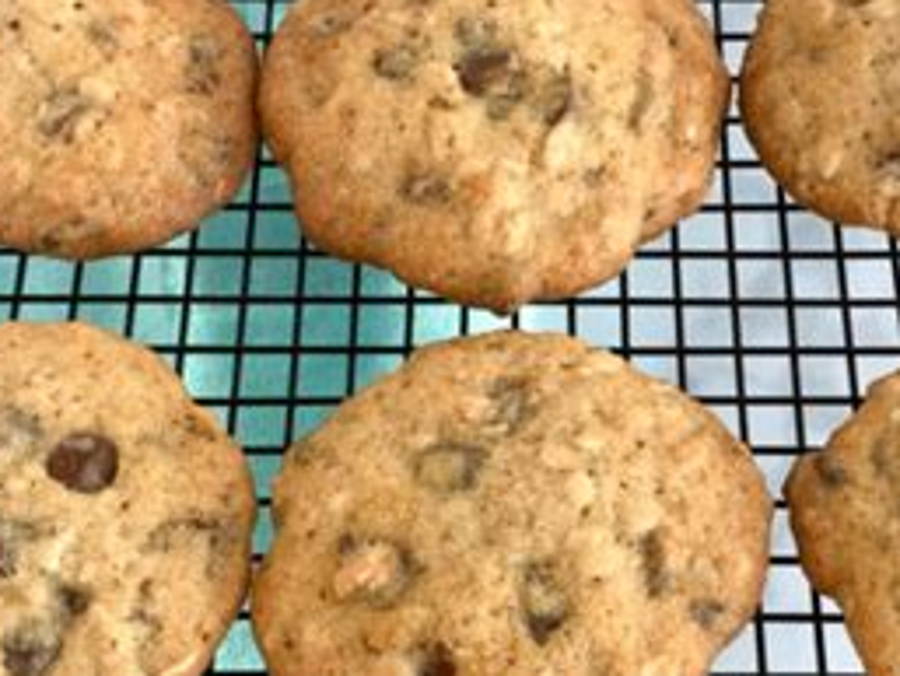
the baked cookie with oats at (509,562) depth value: 456 millimetres
